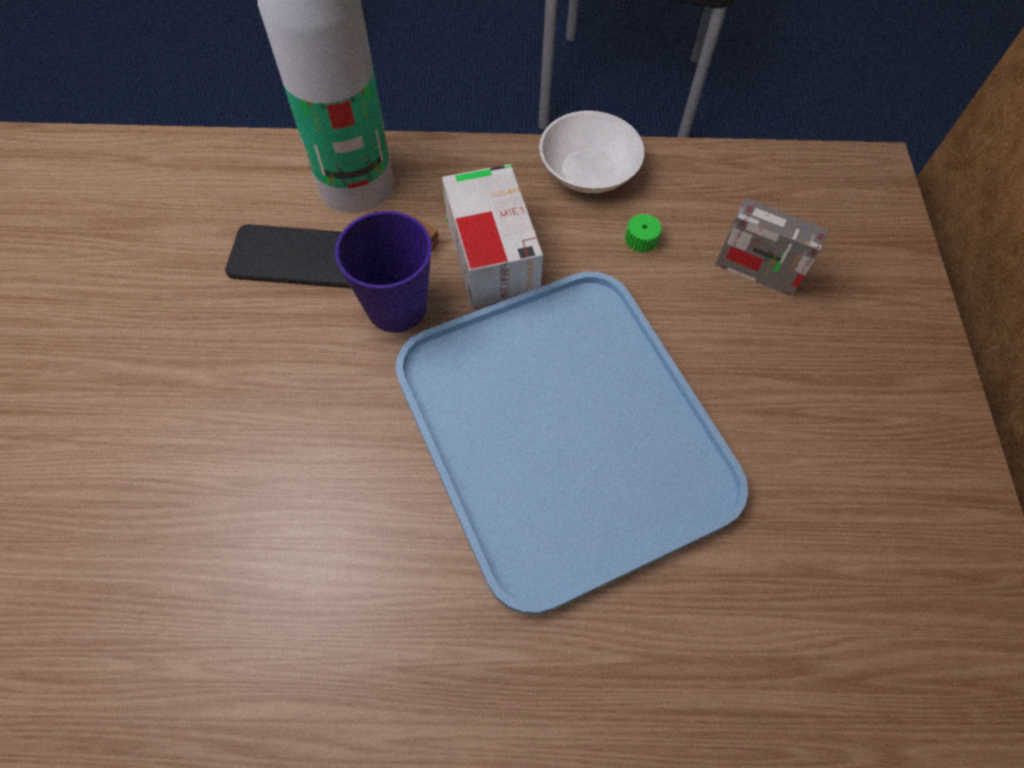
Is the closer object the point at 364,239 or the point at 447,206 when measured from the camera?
the point at 364,239

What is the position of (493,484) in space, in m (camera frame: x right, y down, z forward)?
(-0.017, 0.093, 0.672)

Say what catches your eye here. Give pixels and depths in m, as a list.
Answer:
- cup (386, 262): 0.747 m
- box (492, 235): 0.724 m

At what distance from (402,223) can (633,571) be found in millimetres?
390

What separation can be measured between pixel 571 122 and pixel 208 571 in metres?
0.619

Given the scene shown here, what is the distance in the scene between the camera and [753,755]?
574 mm

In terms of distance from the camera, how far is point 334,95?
679 millimetres

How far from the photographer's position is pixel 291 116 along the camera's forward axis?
6.650 feet

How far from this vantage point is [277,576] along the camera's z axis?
2.079 feet

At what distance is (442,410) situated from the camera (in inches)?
27.81

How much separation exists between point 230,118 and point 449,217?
1.538 meters

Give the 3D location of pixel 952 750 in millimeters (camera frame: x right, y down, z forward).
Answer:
(351, 292, 578)

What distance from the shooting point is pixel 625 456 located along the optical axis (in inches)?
27.04

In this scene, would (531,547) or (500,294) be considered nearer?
(531,547)

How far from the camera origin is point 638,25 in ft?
7.302

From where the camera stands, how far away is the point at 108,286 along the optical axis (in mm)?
772

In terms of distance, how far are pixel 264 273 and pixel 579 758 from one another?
1.829 ft

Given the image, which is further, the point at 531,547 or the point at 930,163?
the point at 930,163
